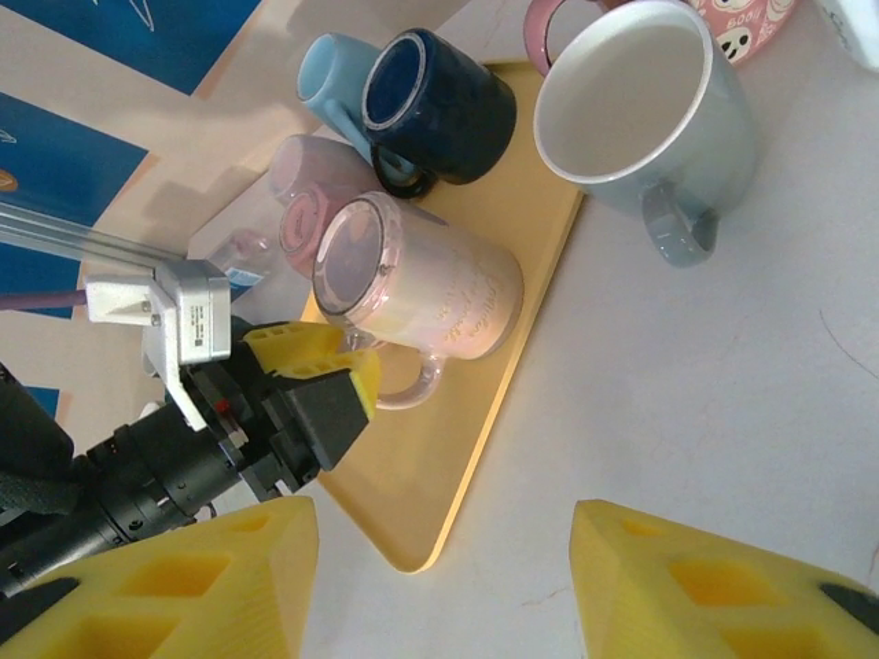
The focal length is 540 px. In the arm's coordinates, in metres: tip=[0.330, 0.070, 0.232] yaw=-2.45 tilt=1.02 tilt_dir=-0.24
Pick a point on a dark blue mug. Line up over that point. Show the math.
Dark blue mug: at (437, 103)
Where the gripper would land: (778, 503)
Error right in the picture ≈ -0.145 m
Error up in the picture ≈ 0.254 m
Picture right, in the arm's axes = (cos(yaw), sin(yaw)) = (cos(-2.45), sin(-2.45)) = (-0.770, -0.638)
Picture up, in the arm's axes = (-sin(yaw), cos(yaw)) = (0.638, -0.770)
Move = error right × picture right + error up × picture up = -0.145 × (-0.770, -0.638) + 0.254 × (0.638, -0.770) = (0.274, -0.103) m
New position = tip + move = (0.330, 0.070) + (0.274, -0.103) = (0.604, -0.033) m
Distance to move = √(0.274² + (-0.103)²) = 0.293 m
Lined up before the move (within 0.02 m)? 0.293 ≥ 0.02, so no
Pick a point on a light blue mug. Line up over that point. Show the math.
Light blue mug: at (330, 67)
Where the gripper would land: (778, 503)
Error right in the picture ≈ -0.228 m
Error up in the picture ≈ 0.314 m
Picture right, in the arm's axes = (cos(yaw), sin(yaw)) = (cos(-2.45), sin(-2.45)) = (-0.770, -0.638)
Picture up, in the arm's axes = (-sin(yaw), cos(yaw)) = (0.638, -0.770)
Move = error right × picture right + error up × picture up = -0.228 × (-0.770, -0.638) + 0.314 × (0.638, -0.770) = (0.376, -0.096) m
New position = tip + move = (0.330, 0.070) + (0.376, -0.096) = (0.706, -0.026) m
Distance to move = √(0.376² + (-0.096)²) = 0.388 m
Lined up before the move (within 0.02 m)? 0.388 ≥ 0.02, so no
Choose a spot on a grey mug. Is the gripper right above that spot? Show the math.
Grey mug: at (646, 116)
Where the gripper would land: (778, 503)
Error right in the picture ≈ -0.004 m
Error up in the picture ≈ 0.159 m
Picture right, in the arm's axes = (cos(yaw), sin(yaw)) = (cos(-2.45), sin(-2.45)) = (-0.770, -0.638)
Picture up, in the arm's axes = (-sin(yaw), cos(yaw)) = (0.638, -0.770)
Move = error right × picture right + error up × picture up = -0.004 × (-0.770, -0.638) + 0.159 × (0.638, -0.770) = (0.105, -0.120) m
New position = tip + move = (0.330, 0.070) + (0.105, -0.120) = (0.435, -0.050) m
Distance to move = √(0.105² + (-0.120)²) = 0.159 m
Lined up (within 0.02 m)? 0.159 ≥ 0.02, so no
